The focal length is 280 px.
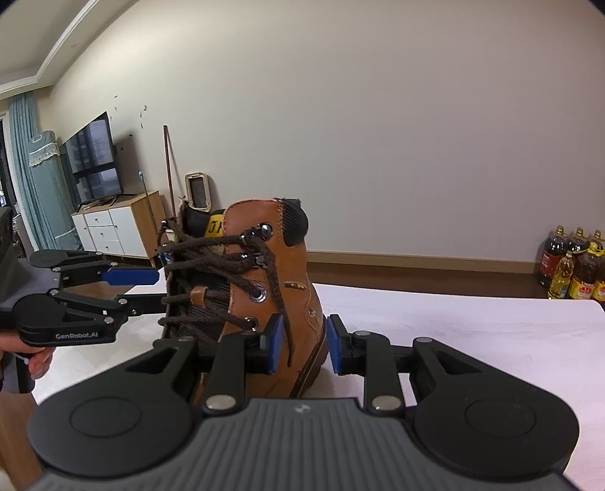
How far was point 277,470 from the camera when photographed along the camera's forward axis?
1.92 inches

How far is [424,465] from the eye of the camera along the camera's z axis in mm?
48

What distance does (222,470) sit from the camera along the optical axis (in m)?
0.047
